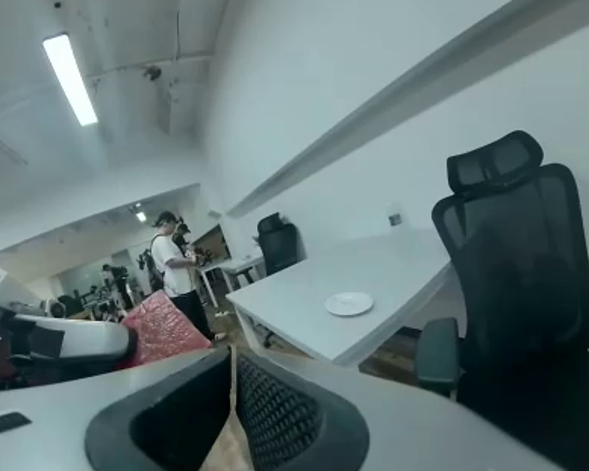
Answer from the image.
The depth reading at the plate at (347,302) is 0.69 m.
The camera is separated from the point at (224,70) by 1.94 m.
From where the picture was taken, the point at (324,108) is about 1.27 m away.
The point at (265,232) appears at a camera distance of 2.38 m.
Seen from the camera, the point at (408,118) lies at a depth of 1.07 m.
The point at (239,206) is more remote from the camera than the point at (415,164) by 1.86 m.
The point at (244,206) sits 3.02 m from the camera.
